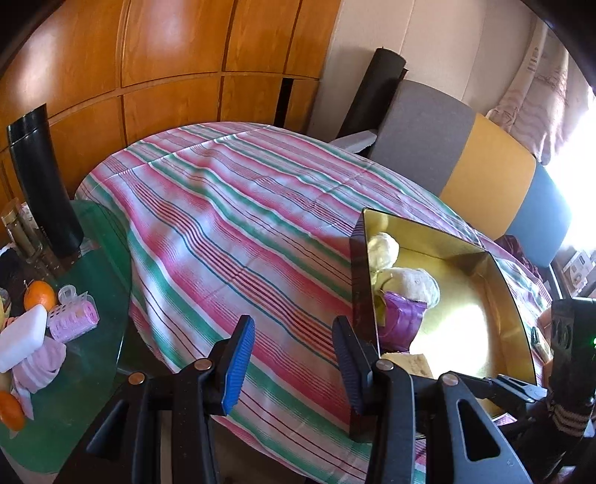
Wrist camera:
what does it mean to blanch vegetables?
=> boil briefly, then chill in ice water
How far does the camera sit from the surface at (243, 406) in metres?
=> The camera sees the surface at (243, 406) at a depth of 0.162 m.
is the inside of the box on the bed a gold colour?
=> yes, the inside of the box is gold.
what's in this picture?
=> robot grippers with blue-tipped fingers reach over a bed with a striped cover, where a gold-lined box holds a few items, next to a cluttered green table.
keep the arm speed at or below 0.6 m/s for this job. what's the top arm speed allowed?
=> the arm can go up to 0.6 m/s.
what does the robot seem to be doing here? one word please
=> packing
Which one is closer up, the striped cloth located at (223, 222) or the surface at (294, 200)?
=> Out of the striped cloth located at (223, 222) and the surface at (294, 200), closest to the camera is the striped cloth located at (223, 222).
